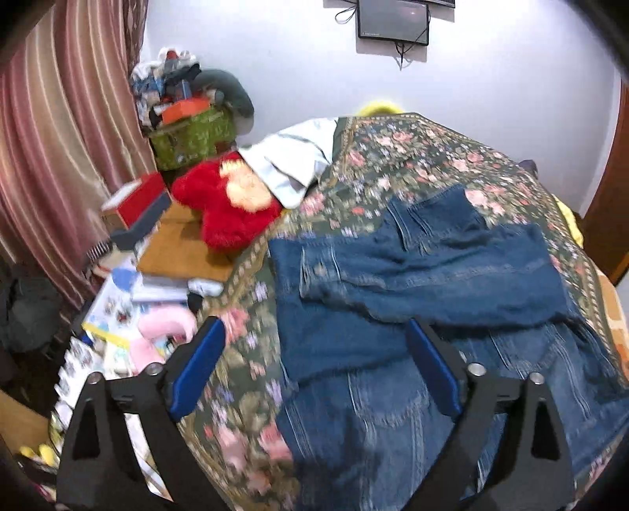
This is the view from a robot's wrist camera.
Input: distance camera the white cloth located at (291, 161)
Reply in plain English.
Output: In camera coordinates, the white cloth located at (291, 161) has a depth of 57.4 cm.
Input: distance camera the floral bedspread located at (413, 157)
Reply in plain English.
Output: In camera coordinates, the floral bedspread located at (413, 157) has a depth of 59.3 cm.
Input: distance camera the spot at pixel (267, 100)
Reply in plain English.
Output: In camera coordinates, the spot at pixel (267, 100) has a depth of 135.4 cm.
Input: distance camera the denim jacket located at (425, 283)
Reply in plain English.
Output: In camera coordinates, the denim jacket located at (425, 283) has a depth of 31.2 cm.
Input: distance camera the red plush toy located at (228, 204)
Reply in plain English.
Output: In camera coordinates, the red plush toy located at (228, 204) has a depth of 45.0 cm.
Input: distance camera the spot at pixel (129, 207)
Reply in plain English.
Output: In camera coordinates, the spot at pixel (129, 207) has a depth of 68.3 cm.
